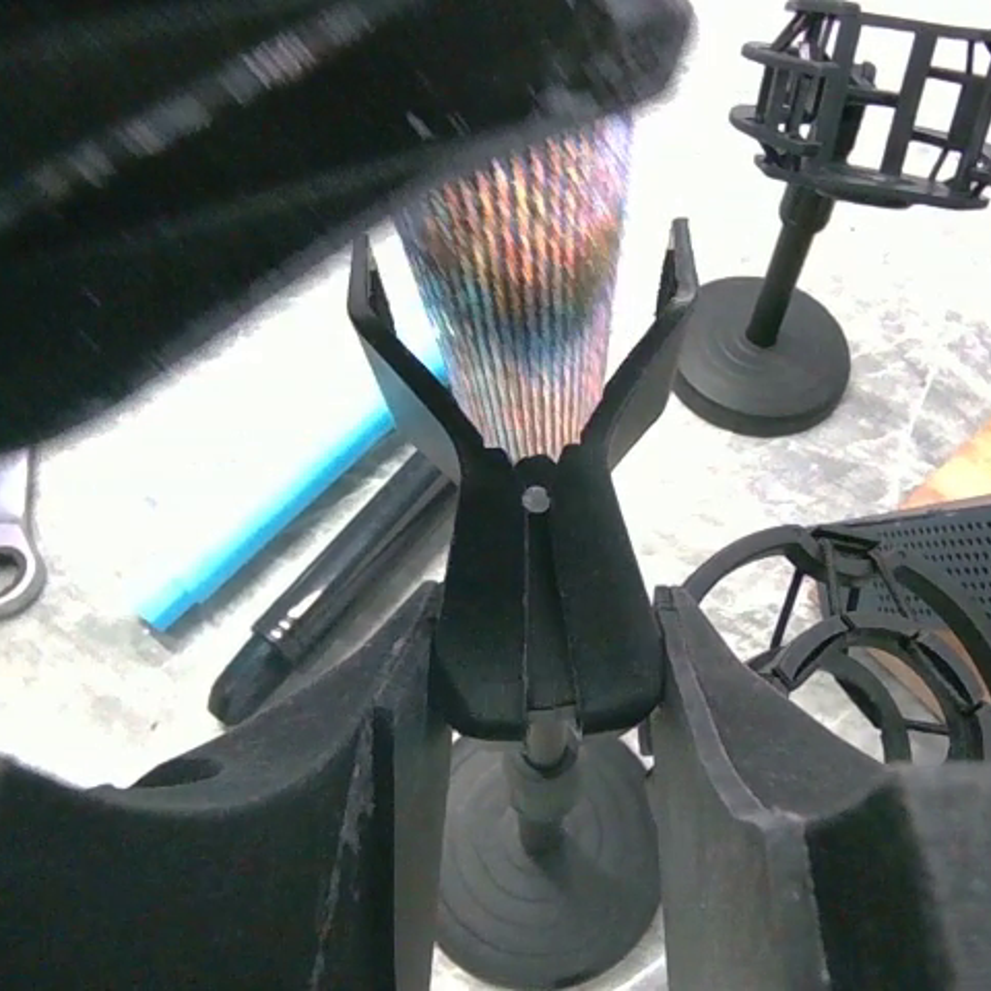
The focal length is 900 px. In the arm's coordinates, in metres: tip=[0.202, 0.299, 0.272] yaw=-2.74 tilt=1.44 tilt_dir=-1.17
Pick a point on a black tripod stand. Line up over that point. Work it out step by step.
Black tripod stand: at (760, 380)
Where the gripper would land: (557, 603)
Error right in the picture ≈ 0.109 m
Error up in the picture ≈ 0.257 m
Picture right, in the arm's axes = (cos(yaw), sin(yaw)) = (cos(-2.74), sin(-2.74)) = (-0.920, -0.391)
Picture up, in the arm's axes = (-sin(yaw), cos(yaw)) = (0.391, -0.920)
Move = error right × picture right + error up × picture up = 0.109 × (-0.920, -0.391) + 0.257 × (0.391, -0.920) = (0.000, -0.279) m
New position = tip + move = (0.202, 0.299) + (0.000, -0.279) = (0.202, 0.020) m
Length of the move = √(0.000² + (-0.279)²) = 0.279 m
Lined up to begin with (within 0.02 m)? 0.279 ≥ 0.02, so no
